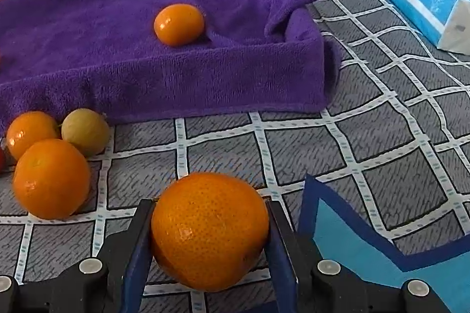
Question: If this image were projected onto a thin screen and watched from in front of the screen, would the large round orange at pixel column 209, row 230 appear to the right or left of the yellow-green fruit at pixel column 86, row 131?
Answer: right

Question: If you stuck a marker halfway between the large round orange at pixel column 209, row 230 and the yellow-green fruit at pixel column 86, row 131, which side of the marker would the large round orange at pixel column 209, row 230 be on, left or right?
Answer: right

